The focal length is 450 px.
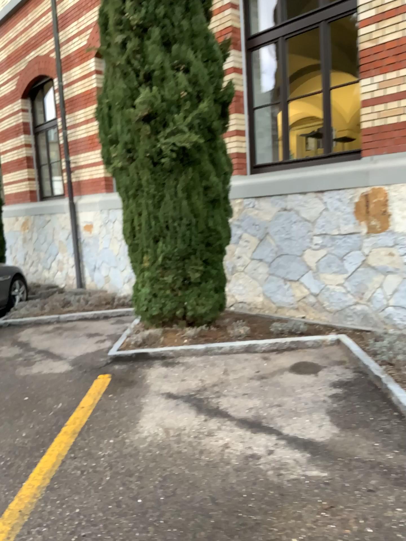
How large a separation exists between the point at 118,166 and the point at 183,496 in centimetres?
339

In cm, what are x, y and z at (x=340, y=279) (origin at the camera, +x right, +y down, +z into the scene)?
(150, 16, 492)

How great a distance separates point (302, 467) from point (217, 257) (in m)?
2.72

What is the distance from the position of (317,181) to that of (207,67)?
5.49 feet

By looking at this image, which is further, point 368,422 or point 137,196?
point 137,196

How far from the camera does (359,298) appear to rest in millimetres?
4789

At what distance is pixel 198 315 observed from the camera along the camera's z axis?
191 inches

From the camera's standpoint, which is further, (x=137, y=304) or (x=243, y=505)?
(x=137, y=304)

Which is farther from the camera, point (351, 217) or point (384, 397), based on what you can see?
point (351, 217)

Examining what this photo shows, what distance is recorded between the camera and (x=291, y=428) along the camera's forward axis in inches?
113

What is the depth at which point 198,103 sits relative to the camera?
14.8 feet

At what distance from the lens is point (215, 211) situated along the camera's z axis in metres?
4.79

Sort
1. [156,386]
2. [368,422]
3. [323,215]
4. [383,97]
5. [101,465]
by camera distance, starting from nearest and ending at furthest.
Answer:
[101,465]
[368,422]
[156,386]
[383,97]
[323,215]

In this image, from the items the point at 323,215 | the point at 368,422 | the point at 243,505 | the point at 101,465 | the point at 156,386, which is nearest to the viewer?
the point at 243,505

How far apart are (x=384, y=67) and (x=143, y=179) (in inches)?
102

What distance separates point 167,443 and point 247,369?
1.36 metres

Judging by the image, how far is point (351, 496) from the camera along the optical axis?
7.12 feet

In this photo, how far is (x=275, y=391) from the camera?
349 cm

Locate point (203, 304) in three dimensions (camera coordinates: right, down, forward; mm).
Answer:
(10, 424, 4824)

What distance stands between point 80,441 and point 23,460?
1.16 ft

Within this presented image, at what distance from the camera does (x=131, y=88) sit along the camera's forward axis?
4.50 m

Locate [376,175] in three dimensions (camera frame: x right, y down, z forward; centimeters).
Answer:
(175, -89, 454)

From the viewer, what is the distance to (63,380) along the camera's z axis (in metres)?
4.13
